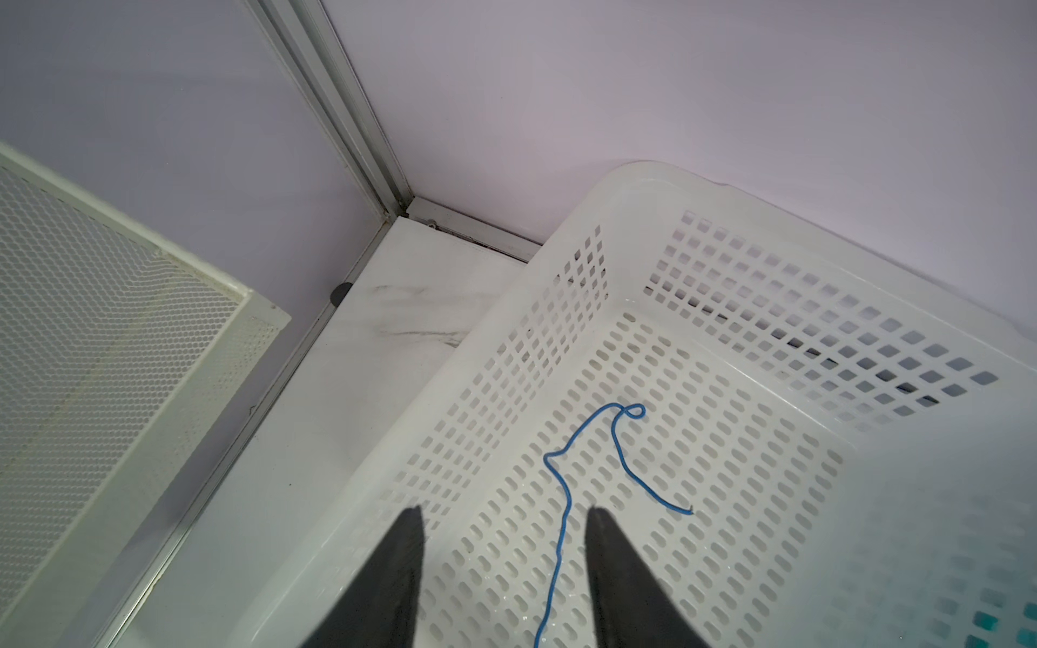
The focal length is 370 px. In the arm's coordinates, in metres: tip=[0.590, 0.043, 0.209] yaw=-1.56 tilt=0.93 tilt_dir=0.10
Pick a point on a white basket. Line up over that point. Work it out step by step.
White basket: pixel (617, 190)
Going straight down, the gripper lands at: (539, 519)
Offset right in the image: about 0.061 m
Offset up in the image: about 0.167 m
Image right, in the arm's axes = (cos(yaw), sin(yaw)) = (cos(-1.56), sin(-1.56)) = (0.011, -1.000)
Image up, in the arm's axes = (-sin(yaw), cos(yaw)) = (1.000, 0.011)
Move = offset right * image right + offset up * image up = 0.061 * (0.011, -1.000) + 0.167 * (1.000, 0.011) = (0.168, -0.059) m
Target = tip + move = (0.590, 0.043) + (0.168, -0.059) = (0.758, -0.016) m
Distance to move = sqrt(0.168^2 + (-0.059)^2) = 0.178 m
Lined up to begin with (within 0.02 m)? 0.178 >= 0.02, so no
